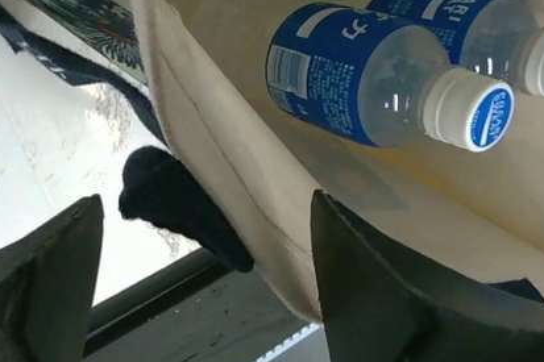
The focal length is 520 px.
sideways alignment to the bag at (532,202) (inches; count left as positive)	-7
